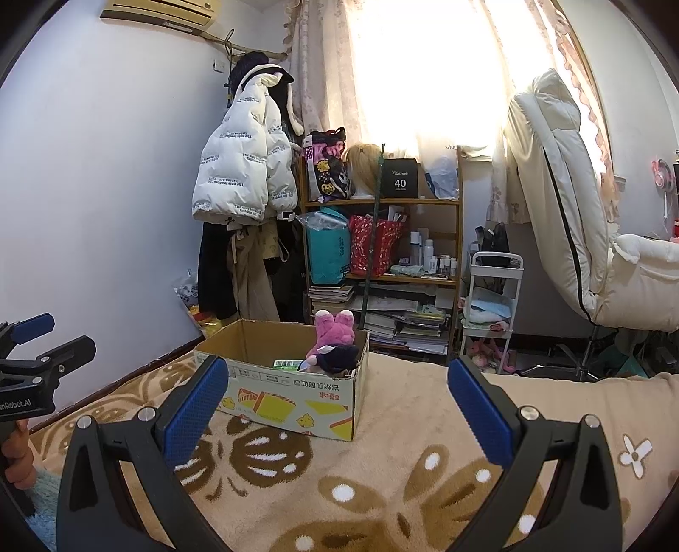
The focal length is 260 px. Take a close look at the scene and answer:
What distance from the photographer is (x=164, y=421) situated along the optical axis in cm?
5.8

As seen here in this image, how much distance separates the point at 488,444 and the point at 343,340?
32.3cm

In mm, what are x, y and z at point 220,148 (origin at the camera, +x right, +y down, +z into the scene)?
(-445, -506, 833)

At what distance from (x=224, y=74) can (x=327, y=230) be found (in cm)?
131.6

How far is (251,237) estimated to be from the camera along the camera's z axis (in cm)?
115.1

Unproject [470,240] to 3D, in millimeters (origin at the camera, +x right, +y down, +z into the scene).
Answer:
(631, -197, 1126)

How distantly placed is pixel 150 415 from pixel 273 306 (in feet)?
3.927

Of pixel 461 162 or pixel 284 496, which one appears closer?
pixel 284 496

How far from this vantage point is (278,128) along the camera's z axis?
1.004m

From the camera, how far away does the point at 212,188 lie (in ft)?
2.665

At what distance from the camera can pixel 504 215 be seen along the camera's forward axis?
949 millimetres

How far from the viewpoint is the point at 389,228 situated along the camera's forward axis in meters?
1.047

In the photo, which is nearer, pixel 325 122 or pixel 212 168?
pixel 212 168

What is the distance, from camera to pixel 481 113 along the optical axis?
878 mm

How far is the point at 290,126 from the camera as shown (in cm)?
116.1

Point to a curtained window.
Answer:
(425, 72)

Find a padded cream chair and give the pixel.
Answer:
[569,221]

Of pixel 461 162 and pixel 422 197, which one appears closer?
pixel 461 162

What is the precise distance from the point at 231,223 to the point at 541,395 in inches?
45.88
